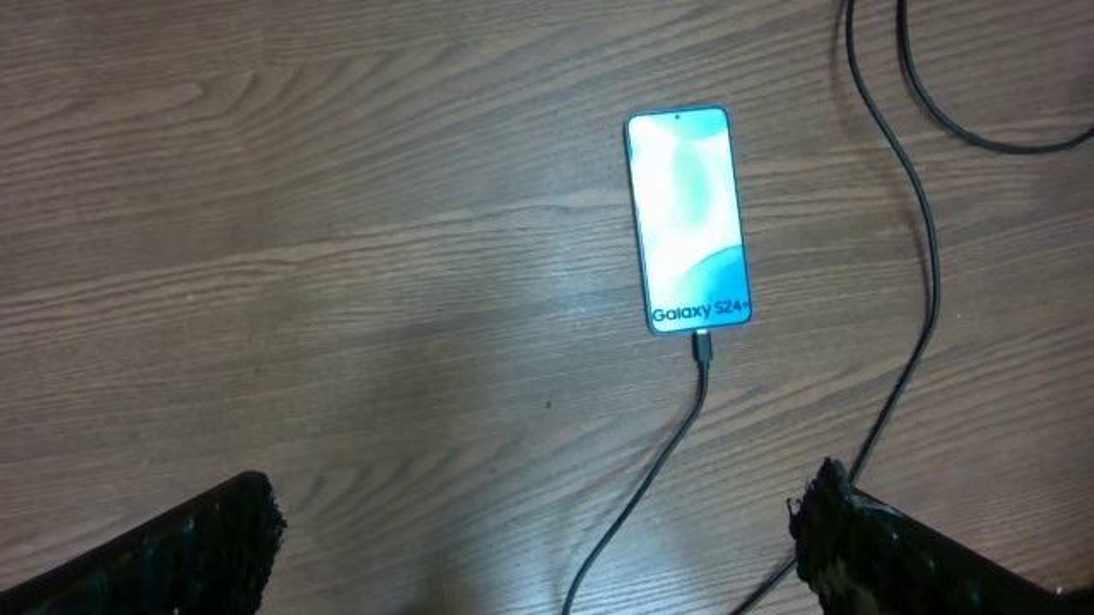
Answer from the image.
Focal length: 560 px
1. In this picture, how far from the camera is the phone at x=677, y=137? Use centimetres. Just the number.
39.7
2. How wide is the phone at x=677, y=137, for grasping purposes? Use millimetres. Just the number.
76
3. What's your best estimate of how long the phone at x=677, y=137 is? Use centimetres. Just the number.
15.8
